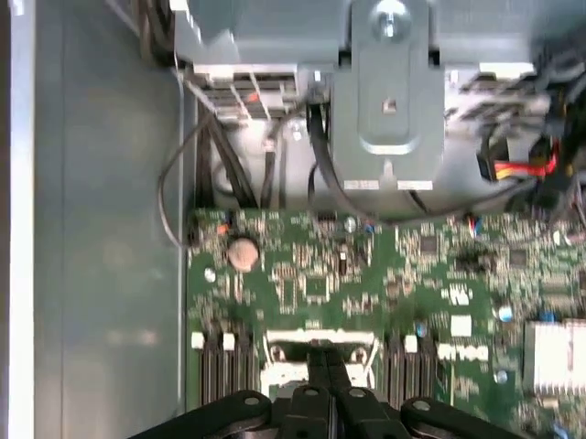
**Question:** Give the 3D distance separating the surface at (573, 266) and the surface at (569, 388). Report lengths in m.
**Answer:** around 0.079 m

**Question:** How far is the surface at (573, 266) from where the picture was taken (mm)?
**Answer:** around 239 mm

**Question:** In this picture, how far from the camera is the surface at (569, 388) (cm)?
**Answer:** around 23.2 cm

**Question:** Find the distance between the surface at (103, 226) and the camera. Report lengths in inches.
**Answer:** around 6.0 in

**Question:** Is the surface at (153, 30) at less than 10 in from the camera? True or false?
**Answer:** true

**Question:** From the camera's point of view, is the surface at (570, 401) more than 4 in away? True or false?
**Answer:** true

